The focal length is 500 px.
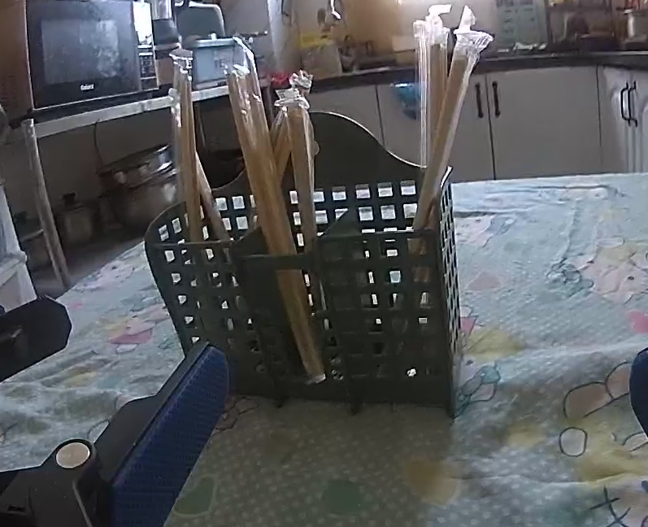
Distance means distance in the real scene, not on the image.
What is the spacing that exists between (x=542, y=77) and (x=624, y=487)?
1692 millimetres

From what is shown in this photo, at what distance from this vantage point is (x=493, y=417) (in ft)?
0.81

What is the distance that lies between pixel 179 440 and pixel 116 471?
0.02 m

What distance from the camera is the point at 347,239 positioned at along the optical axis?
245 millimetres

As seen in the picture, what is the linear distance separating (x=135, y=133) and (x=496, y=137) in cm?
132.7

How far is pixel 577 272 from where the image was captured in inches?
14.79

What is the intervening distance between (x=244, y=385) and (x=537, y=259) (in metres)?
0.27

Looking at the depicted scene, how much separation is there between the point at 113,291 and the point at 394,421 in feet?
1.29

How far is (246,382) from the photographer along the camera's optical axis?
0.31 m

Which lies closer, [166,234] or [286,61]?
[166,234]

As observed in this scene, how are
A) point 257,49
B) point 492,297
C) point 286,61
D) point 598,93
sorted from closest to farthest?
point 492,297, point 598,93, point 257,49, point 286,61

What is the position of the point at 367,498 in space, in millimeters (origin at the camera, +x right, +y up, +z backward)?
(16, -111, -217)

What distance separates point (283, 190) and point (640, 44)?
4.132ft

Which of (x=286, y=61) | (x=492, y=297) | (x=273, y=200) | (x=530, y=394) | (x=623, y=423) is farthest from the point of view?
(x=286, y=61)

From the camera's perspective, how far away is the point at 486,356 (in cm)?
30.0

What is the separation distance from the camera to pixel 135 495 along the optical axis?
7.5cm

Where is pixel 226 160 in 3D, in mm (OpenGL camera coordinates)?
(-363, 363, -1773)

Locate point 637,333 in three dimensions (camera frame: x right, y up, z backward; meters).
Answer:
(0.198, -0.051, -0.275)

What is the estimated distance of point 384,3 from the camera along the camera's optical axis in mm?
2128

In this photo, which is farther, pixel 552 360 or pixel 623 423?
pixel 552 360

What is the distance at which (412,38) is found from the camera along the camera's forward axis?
197.4 centimetres

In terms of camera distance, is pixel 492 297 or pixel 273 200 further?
pixel 492 297

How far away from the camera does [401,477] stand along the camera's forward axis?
226 millimetres
